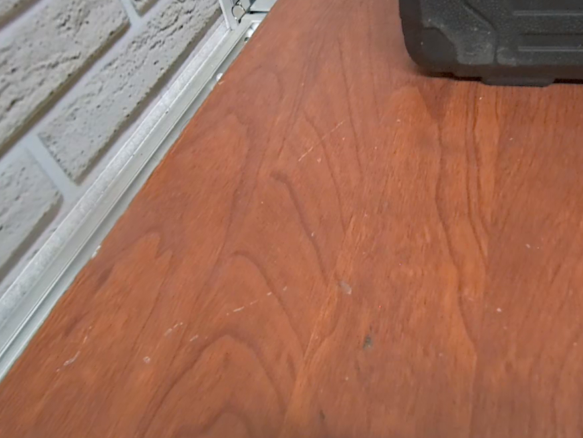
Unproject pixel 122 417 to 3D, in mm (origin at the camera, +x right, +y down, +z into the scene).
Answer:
(-65, 75, 189)

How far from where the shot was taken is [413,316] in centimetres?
18.1

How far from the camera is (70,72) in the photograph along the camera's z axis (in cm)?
31.6

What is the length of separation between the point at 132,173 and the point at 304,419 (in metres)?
0.225

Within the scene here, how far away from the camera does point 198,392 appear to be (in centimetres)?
18.6

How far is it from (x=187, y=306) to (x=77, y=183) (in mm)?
154

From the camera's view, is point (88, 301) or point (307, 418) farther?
point (88, 301)

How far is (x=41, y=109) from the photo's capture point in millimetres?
302

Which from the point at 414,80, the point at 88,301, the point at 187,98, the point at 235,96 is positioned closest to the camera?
the point at 88,301

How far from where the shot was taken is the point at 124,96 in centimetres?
35.3

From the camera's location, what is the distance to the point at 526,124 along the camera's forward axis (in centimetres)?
23.3

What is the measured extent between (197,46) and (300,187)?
0.223m

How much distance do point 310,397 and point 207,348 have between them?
5.2cm

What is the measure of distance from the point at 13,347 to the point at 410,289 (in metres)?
0.218

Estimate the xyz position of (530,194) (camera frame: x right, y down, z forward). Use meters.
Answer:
(0.118, -0.011, 0.204)

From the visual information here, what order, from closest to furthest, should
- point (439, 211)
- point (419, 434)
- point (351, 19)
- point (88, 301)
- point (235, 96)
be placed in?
point (419, 434) < point (439, 211) < point (88, 301) < point (235, 96) < point (351, 19)

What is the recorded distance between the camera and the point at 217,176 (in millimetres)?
270

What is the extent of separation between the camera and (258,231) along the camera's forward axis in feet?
0.773

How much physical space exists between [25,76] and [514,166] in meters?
0.278

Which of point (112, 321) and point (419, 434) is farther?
point (112, 321)

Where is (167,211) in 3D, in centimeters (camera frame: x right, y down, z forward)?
(-6.5, -0.3, 26.2)

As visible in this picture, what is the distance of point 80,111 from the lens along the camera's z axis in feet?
1.063

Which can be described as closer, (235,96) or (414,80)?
(414,80)
